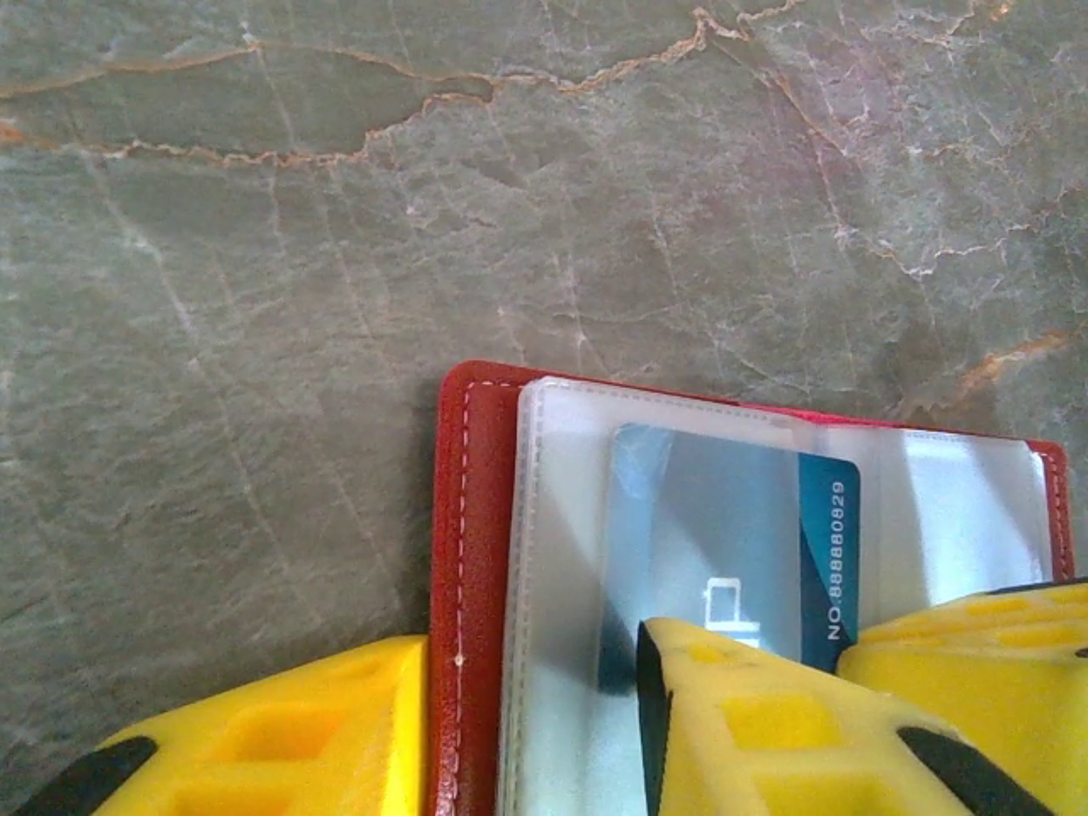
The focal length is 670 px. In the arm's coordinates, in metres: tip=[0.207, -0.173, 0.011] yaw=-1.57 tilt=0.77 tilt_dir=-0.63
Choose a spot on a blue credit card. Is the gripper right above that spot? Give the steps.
Blue credit card: pixel (731, 534)
Where the gripper would land: (544, 656)
Error right in the picture ≈ 0.031 m
Error up in the picture ≈ 0.016 m
Picture right, in the arm's axes = (cos(yaw), sin(yaw)) = (cos(-1.57), sin(-1.57)) = (0.001, -1.000)
Picture up, in the arm's axes = (-sin(yaw), cos(yaw)) = (1.000, 0.001)
Move = error right · picture right + error up · picture up = 0.031 · (0.001, -1.000) + 0.016 · (1.000, 0.001) = (0.016, -0.031) m
Goal = tip + move = (0.207, -0.173) + (0.016, -0.031) = (0.223, -0.204) m
Distance to move = √(0.016² + (-0.031)²) = 0.035 m
Lined up (within 0.02 m)? 0.035 ≥ 0.02, so no
